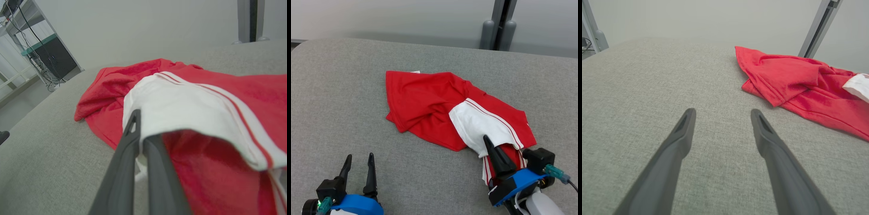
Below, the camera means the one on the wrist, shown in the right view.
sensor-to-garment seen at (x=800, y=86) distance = 0.202 meters.
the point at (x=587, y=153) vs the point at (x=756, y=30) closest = The point at (x=587, y=153).
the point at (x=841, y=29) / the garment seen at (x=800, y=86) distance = 0.567 meters.
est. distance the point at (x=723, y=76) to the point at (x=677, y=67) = 0.083 meters.
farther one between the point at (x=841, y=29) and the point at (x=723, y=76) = The point at (x=841, y=29).
